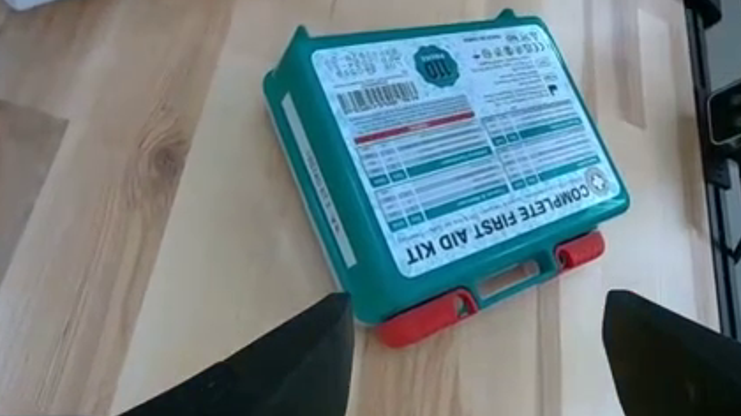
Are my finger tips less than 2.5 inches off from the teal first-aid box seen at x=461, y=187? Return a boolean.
false

